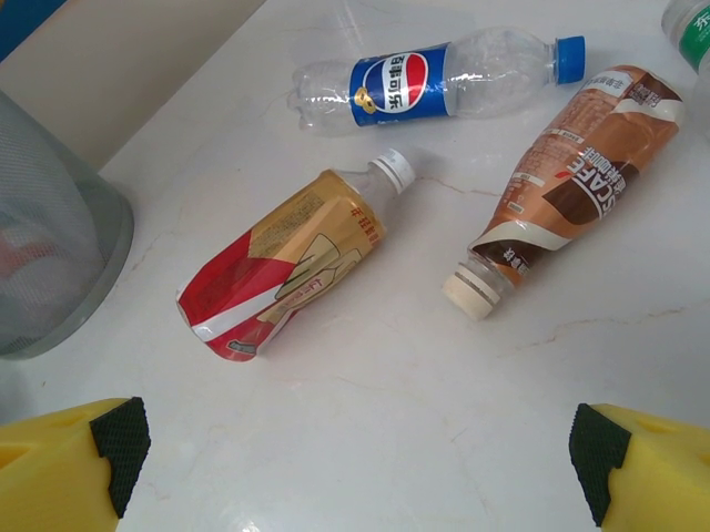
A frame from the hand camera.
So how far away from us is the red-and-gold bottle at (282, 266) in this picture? 10.8 in
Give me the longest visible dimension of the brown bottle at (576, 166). 6.5 in
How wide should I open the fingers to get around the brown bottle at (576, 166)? 2.2 in
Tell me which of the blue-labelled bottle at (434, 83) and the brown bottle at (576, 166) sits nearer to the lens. The brown bottle
